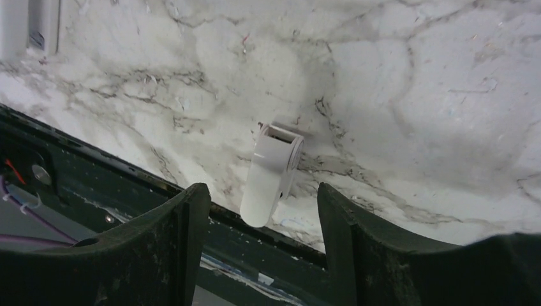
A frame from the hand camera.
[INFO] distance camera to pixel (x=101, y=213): 34 centimetres
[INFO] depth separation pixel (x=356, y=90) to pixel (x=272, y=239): 9 centimetres
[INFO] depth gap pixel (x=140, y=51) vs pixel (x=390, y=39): 6 centimetres
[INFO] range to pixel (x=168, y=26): 19 centimetres
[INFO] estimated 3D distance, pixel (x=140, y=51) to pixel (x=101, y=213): 23 centimetres
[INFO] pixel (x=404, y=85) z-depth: 15 centimetres
